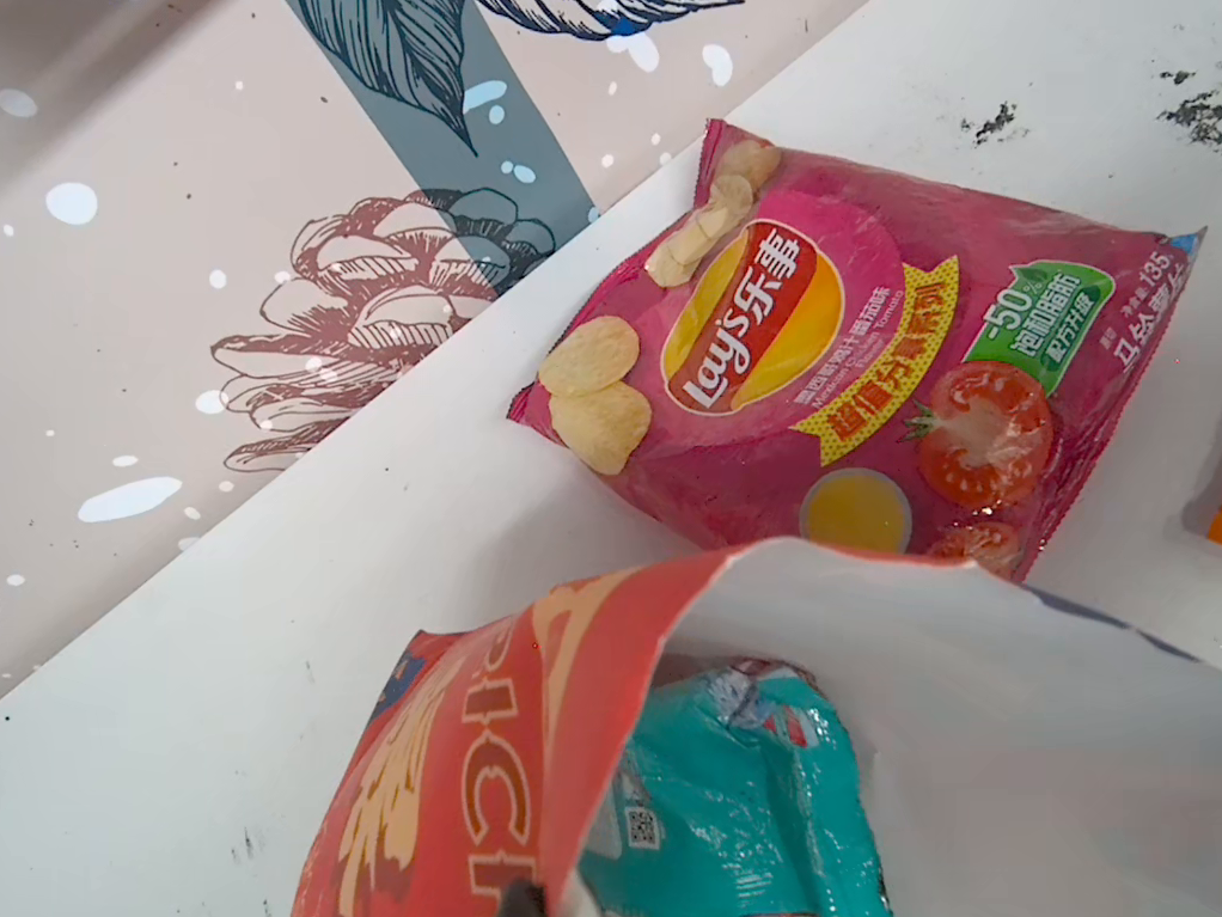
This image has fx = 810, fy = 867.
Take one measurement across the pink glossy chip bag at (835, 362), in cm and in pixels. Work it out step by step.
Actual span ≈ 24.4 cm
Edges: (587, 304), (1113, 428)
Span in the image = sqrt((1113 - 587)^2 + (428 - 304)^2) = 540 px
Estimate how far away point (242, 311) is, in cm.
50.5
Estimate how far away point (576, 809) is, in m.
0.090
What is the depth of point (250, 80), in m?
0.431
